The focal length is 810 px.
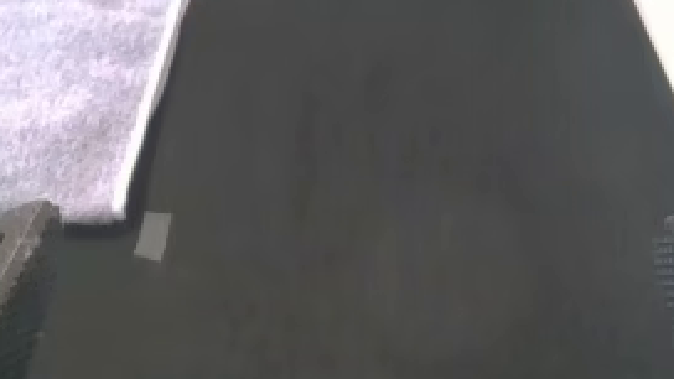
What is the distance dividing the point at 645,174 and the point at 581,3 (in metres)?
0.166

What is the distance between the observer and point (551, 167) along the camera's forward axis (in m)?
0.441

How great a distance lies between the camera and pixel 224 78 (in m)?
0.478

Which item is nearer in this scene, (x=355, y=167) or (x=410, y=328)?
(x=410, y=328)

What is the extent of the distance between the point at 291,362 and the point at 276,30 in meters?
0.247

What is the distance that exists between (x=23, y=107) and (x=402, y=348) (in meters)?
0.246

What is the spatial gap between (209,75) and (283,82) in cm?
4.4

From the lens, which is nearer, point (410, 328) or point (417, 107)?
point (410, 328)

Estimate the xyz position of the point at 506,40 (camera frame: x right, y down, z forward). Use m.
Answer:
(0.106, -0.092, 0.525)

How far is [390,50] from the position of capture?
508 millimetres

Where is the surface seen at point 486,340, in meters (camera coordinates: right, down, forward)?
(0.066, 0.067, 0.356)

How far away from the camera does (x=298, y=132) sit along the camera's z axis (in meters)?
0.447

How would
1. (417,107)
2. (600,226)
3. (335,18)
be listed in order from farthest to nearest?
(335,18) → (417,107) → (600,226)

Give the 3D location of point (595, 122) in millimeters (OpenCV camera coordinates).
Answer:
(146, -37, 472)

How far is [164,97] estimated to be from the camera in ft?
1.516

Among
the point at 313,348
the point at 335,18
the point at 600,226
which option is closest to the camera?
the point at 313,348

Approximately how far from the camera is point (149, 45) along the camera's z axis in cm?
48.4

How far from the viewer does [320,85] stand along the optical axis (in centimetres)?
47.8

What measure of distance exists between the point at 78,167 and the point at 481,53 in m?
0.256

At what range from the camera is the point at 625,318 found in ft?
1.212

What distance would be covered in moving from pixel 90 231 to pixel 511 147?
22.9cm

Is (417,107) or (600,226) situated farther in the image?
(417,107)

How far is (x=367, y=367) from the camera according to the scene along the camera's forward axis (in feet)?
1.117
